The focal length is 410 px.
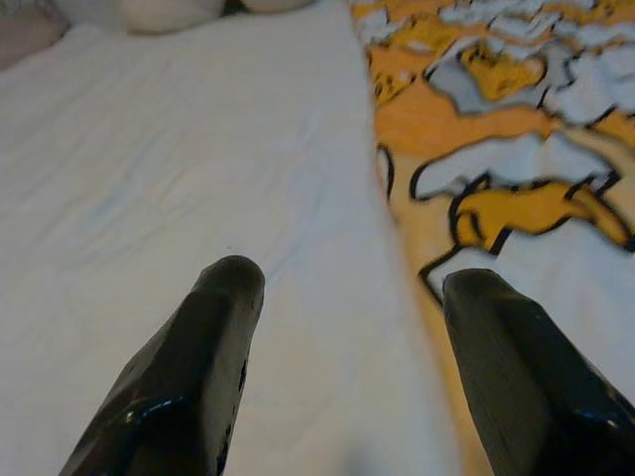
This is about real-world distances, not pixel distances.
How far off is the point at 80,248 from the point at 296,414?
255 mm

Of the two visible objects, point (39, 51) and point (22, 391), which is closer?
point (22, 391)

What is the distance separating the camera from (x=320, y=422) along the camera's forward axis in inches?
8.00

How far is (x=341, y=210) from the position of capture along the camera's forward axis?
0.321 metres

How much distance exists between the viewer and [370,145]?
0.387 meters

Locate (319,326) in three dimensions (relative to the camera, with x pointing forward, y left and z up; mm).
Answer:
(244, 1, -54)

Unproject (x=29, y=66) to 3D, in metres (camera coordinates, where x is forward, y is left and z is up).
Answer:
(0.894, 0.647, 0.378)

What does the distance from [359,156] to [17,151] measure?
1.566 feet

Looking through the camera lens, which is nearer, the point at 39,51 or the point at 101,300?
the point at 101,300

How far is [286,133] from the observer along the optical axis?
44.9 cm

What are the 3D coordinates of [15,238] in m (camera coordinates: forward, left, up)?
(0.379, 0.287, -0.001)

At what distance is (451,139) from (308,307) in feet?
0.681

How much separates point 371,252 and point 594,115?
246 millimetres

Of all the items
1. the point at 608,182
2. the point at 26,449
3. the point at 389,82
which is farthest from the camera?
the point at 389,82

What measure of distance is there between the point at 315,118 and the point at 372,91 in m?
0.082

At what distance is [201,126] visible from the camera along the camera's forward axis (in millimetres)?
507

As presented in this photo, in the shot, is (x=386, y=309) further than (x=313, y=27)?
No

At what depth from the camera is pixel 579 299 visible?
8.38 inches

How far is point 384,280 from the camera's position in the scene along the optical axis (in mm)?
258

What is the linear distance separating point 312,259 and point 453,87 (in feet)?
0.889

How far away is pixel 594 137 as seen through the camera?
32.3cm

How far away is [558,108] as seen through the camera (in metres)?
0.370

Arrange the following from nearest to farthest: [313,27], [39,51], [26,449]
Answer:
[26,449] < [313,27] < [39,51]
